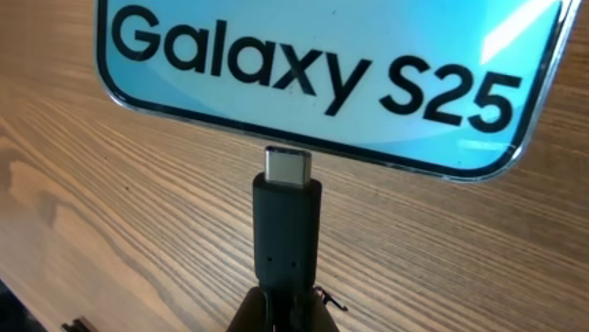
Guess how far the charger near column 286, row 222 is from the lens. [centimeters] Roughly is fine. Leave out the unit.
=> 8
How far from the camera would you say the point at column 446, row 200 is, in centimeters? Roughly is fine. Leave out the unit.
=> 24
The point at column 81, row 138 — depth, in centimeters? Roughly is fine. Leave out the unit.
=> 45
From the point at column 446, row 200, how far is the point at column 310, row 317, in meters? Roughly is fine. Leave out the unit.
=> 0.18
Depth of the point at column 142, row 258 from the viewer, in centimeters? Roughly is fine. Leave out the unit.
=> 41
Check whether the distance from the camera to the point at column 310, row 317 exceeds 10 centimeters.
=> no
